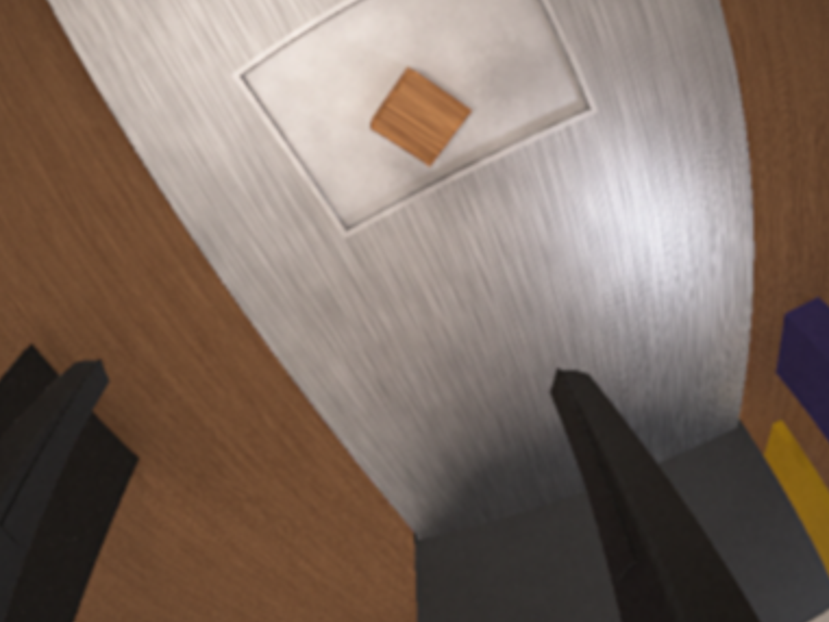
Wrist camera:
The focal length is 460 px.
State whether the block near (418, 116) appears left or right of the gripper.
right

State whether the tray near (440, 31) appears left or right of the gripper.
right

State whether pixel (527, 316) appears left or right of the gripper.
right

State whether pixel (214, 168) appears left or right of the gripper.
left

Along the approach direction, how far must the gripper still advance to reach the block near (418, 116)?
24 centimetres

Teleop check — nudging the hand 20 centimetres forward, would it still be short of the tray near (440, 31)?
yes

